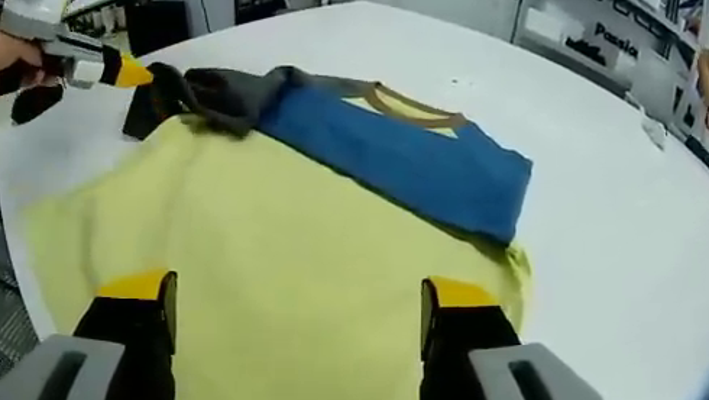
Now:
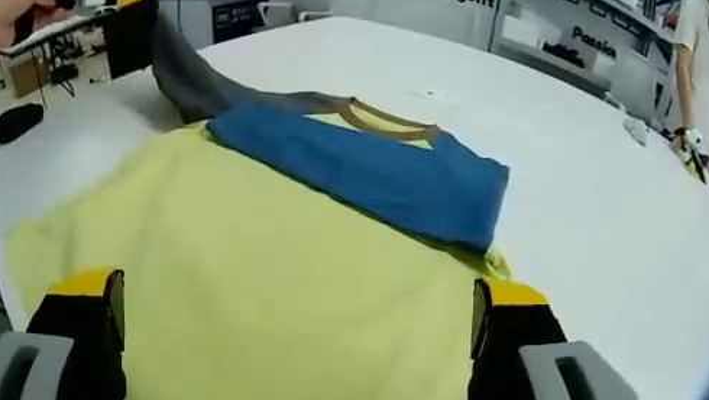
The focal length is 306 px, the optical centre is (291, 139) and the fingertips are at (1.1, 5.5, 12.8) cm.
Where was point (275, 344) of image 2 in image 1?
[296, 333]
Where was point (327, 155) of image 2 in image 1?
[351, 139]
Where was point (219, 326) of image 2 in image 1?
[241, 313]
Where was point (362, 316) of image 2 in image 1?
[384, 306]
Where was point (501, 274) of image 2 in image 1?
[520, 269]
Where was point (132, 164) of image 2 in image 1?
[155, 144]
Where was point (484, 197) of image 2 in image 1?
[507, 189]
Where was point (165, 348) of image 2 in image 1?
[186, 334]
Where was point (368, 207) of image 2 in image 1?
[392, 194]
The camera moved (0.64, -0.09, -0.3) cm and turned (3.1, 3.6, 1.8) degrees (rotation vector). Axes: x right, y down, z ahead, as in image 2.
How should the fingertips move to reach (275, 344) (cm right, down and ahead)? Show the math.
Same point in image 1: (296, 333)
Lens distortion: too large to triangulate
Depth: about 14.6 cm
Right of the camera: about -0.9 cm
Down from the camera: about 11.7 cm
From the fingertips = (right, down, depth) - fingertips = (-0.9, 11.7, 14.6) - (1.1, 5.5, 12.8) = (-2.0, 6.2, 1.8) cm
Between the fingers? no
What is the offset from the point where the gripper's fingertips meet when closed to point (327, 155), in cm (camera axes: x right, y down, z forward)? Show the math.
Same point in image 1: (351, 139)
Lens distortion: small
Without the rotation = (351, 139) rotated by (-3.1, -3.6, -1.8) degrees = (332, 154)
Parallax in x = 332 - 327 = 5 px, too small to triangulate
Depth: about 30.2 cm
Right of the camera = (x - centre x) * depth / focal length = (327 - 291) * 30.2 / 306 = 3.6 cm
Down from the camera = (y - centre y) * depth / focal length = (155 - 139) * 30.2 / 306 = 1.6 cm
From the fingertips = (right, down, depth) - fingertips = (3.6, 1.6, 30.2) - (1.1, 5.5, 12.8) = (2.5, -3.9, 17.4) cm
Between the fingers? no
